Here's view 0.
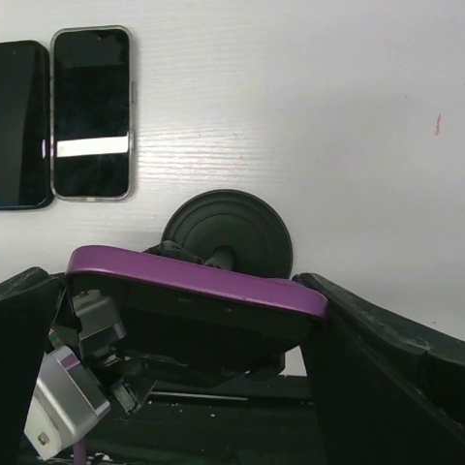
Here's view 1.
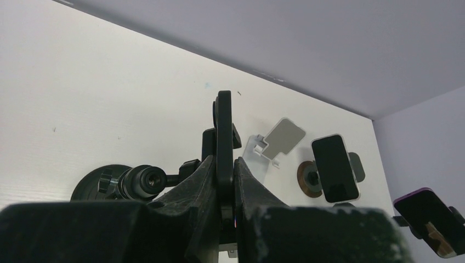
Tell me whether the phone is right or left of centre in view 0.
Left.
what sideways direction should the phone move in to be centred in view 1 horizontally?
Left.
